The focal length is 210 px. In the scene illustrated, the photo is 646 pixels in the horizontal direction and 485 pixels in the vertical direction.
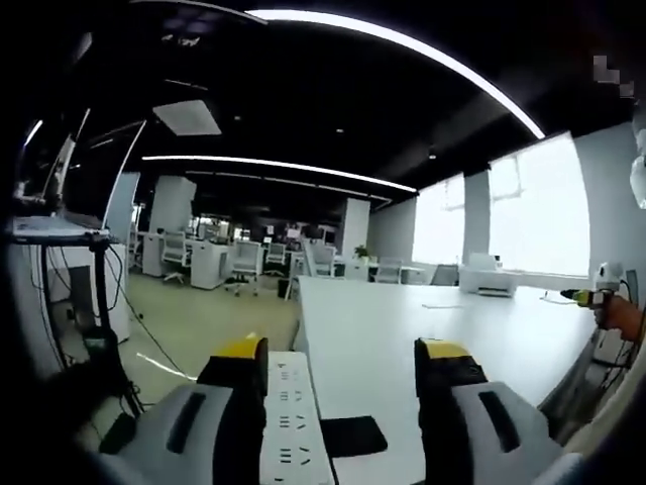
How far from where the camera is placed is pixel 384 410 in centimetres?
17.1

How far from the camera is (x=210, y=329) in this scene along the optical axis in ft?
5.543

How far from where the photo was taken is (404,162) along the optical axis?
3776mm

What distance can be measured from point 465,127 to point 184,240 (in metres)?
4.564

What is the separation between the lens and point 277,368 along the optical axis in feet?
0.739

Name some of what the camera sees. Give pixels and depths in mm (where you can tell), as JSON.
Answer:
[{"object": "white power strip", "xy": [295, 424]}, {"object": "table", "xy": [444, 323], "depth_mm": 513}]

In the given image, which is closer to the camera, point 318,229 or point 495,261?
point 495,261

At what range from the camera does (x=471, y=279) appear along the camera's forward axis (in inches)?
44.18

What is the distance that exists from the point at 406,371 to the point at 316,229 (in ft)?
19.989

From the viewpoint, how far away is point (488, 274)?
106.4 centimetres

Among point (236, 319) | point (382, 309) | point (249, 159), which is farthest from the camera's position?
point (249, 159)

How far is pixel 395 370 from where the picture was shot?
26.8cm

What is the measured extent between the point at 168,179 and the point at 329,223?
17.090 feet

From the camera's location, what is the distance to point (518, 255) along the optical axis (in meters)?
2.134

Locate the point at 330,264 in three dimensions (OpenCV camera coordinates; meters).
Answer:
(-0.111, 0.353, 3.324)

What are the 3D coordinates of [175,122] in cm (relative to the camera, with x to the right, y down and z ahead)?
(-241.8, -176.6, 207.4)

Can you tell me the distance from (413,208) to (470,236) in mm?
2233

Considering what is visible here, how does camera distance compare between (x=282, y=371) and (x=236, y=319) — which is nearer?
(x=282, y=371)
